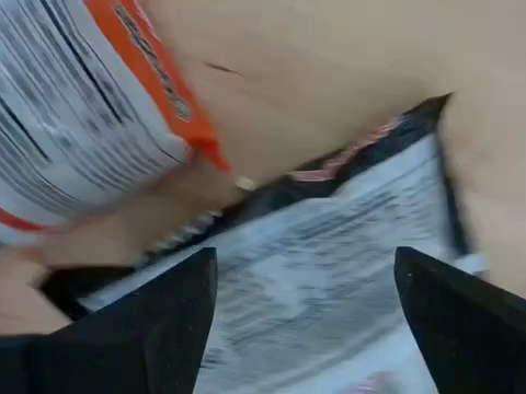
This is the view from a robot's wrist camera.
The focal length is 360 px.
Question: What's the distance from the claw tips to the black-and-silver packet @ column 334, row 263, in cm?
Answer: roughly 3.2 cm

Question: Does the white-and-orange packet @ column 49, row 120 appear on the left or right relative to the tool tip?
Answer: left

